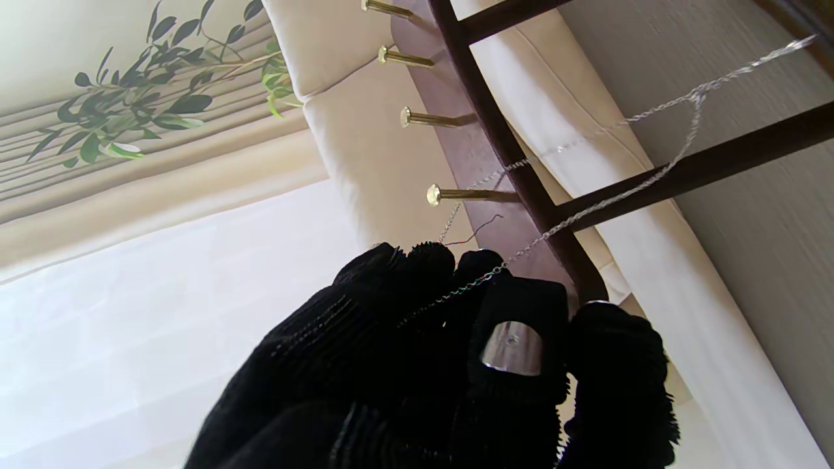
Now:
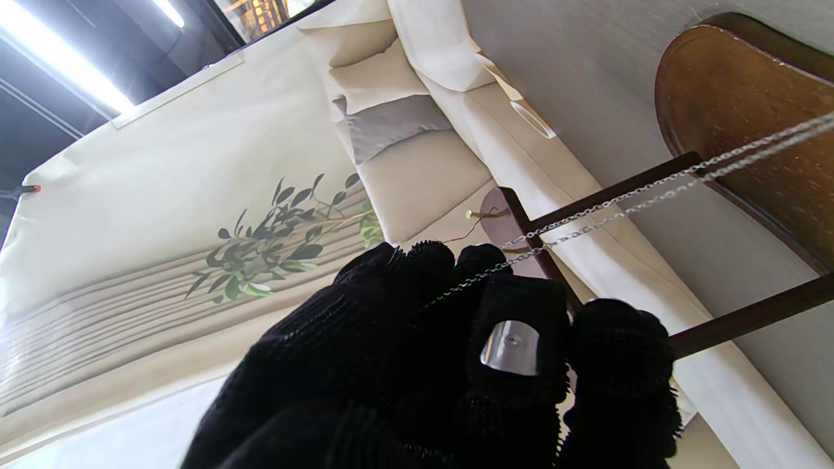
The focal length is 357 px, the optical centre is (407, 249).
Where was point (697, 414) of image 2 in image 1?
[633, 296]
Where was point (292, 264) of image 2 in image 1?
[171, 119]
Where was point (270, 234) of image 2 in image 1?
[143, 81]
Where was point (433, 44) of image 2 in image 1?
out of view
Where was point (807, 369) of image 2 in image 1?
[775, 244]
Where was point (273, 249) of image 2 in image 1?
[146, 99]
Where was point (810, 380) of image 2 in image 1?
[774, 258]
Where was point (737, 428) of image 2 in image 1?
[674, 311]
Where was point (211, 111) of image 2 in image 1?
out of view
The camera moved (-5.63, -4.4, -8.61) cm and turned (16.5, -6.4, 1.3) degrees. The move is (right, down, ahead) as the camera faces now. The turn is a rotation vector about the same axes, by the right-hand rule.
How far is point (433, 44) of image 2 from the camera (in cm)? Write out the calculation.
In image 1: out of view, so can't triangulate
Depth ≈ 86.1 cm
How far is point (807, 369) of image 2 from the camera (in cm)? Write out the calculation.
In image 1: (775, 244)
Lens distortion: too large to triangulate
Depth ≈ 28.3 cm
